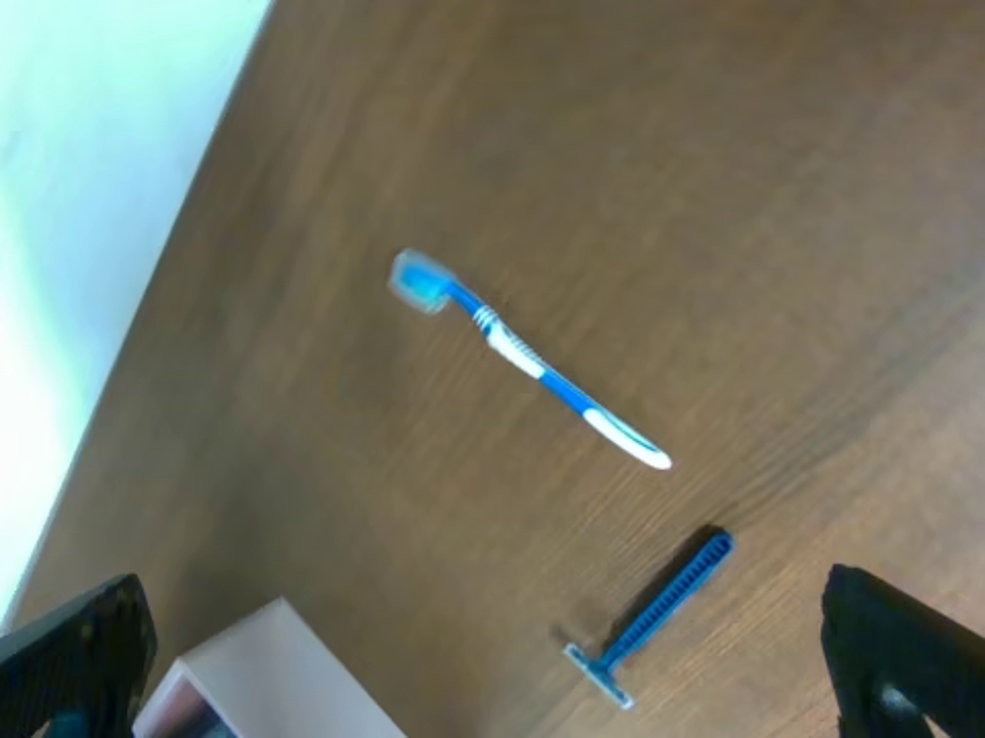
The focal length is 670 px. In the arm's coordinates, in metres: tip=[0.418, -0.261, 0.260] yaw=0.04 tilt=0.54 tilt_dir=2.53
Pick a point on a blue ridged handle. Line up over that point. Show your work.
Blue ridged handle: pixel (684, 585)
Where the gripper would land: (700, 382)
Error right in the picture ≈ -0.002 m
Error up in the picture ≈ -0.107 m
Picture right, in the arm's axes = (cos(yaw), sin(yaw)) = (cos(0.04), sin(0.04)) = (0.999, 0.040)
Picture up, in the arm's axes = (-sin(yaw), cos(yaw)) = (-0.040, 0.999)
Move = error right × picture right + error up × picture up = -0.002 × (0.999, 0.040) + (-0.107) × (-0.040, 0.999) = (0.002, -0.107) m
Goal = tip + move = (0.418, -0.261) + (0.002, -0.107) = (0.420, -0.368) m
Distance to move = √(0.002² + (-0.107)²) = 0.107 m
Lined up to begin with (within 0.02 m)? 0.107 ≥ 0.02, so no
